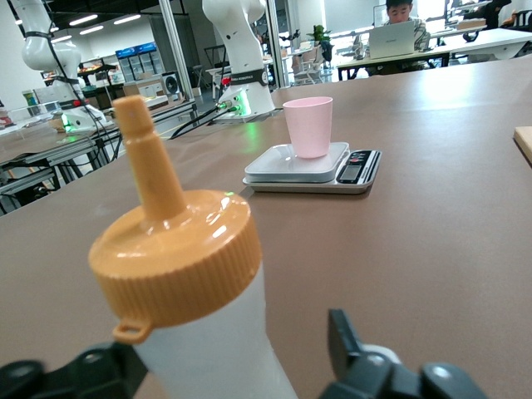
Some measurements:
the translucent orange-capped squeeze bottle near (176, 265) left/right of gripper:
left
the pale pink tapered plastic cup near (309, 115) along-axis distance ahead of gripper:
31.9 cm
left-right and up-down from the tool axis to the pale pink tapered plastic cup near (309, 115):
right: 7.4 cm, then up: 14.6 cm
